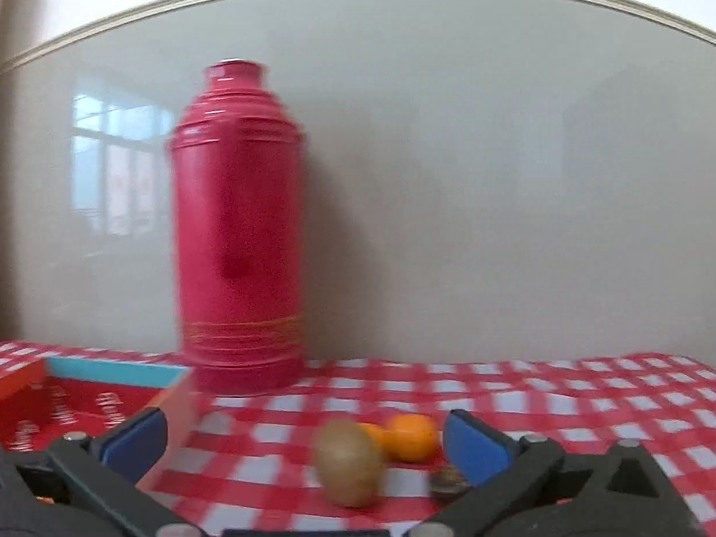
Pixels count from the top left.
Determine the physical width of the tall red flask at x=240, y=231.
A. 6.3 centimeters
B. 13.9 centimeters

B

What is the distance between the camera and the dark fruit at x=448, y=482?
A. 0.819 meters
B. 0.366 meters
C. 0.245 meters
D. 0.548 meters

C

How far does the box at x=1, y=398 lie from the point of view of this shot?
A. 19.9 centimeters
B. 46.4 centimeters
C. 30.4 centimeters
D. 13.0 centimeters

C

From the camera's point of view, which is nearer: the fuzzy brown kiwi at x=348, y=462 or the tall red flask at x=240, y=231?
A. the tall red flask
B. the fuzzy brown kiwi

B

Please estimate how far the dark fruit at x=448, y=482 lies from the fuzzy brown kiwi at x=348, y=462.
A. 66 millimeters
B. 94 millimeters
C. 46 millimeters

A

